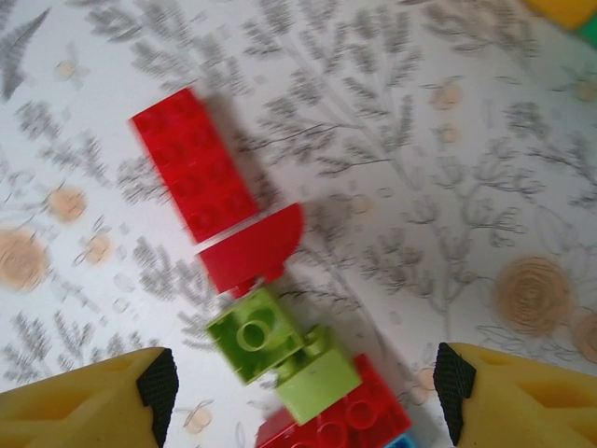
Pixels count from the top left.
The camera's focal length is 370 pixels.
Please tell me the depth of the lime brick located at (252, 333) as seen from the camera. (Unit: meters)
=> 0.161 m
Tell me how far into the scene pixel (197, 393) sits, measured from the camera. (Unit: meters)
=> 0.181 m
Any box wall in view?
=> no
